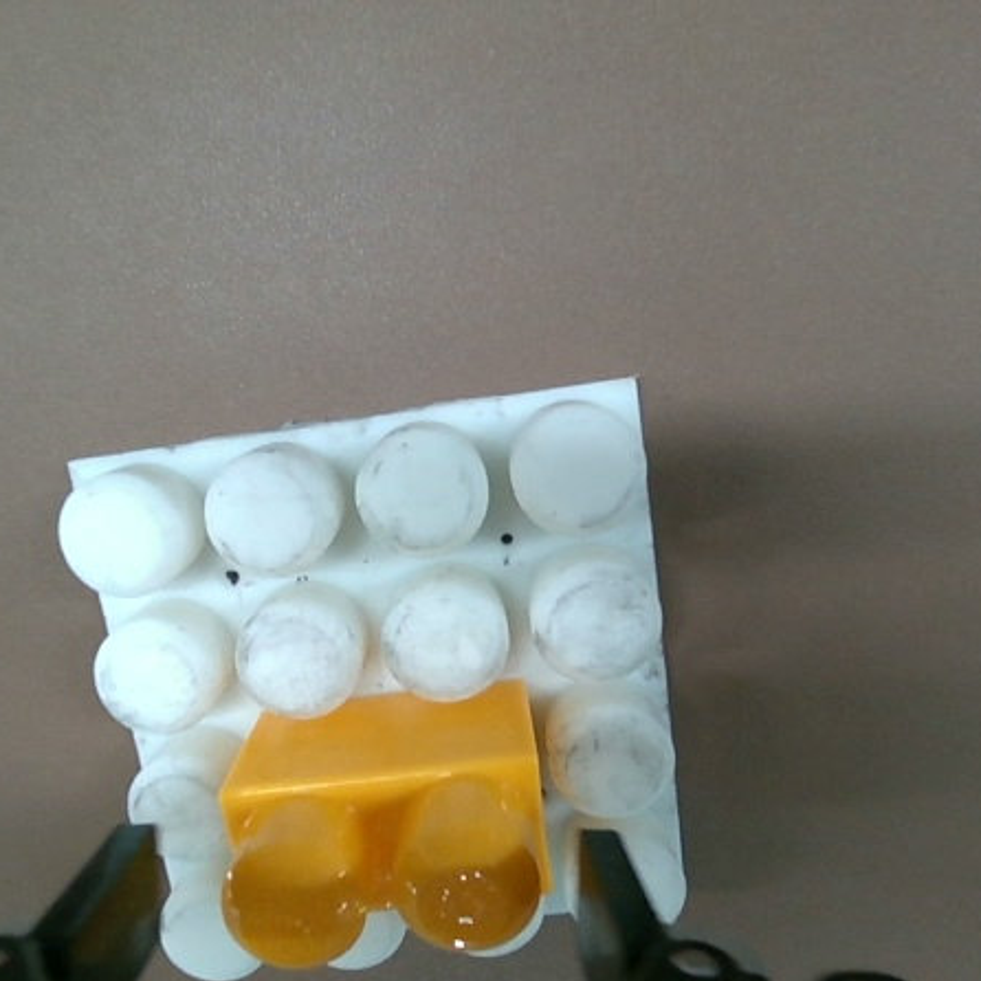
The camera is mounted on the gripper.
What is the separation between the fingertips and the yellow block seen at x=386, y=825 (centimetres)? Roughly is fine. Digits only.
1
